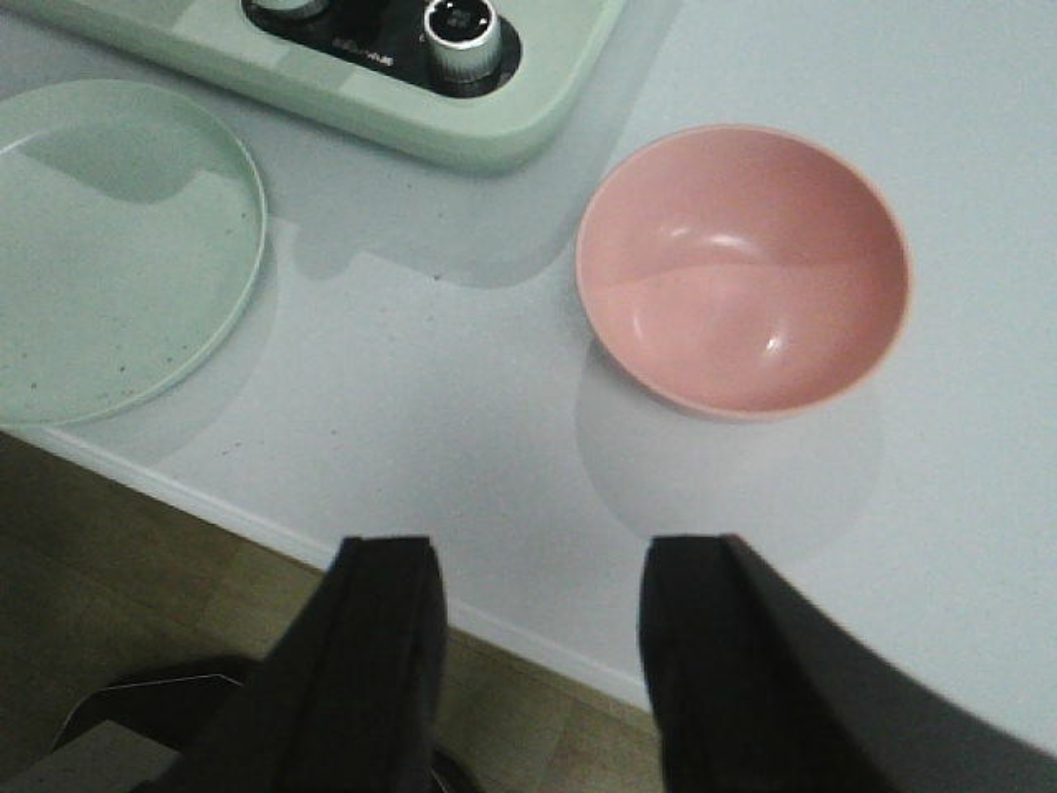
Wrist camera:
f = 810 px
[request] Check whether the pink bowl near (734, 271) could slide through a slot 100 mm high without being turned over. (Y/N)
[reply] Y
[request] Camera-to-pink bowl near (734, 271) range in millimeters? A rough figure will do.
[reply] 373
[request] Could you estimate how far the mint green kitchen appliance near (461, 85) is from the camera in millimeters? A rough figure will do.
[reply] 360
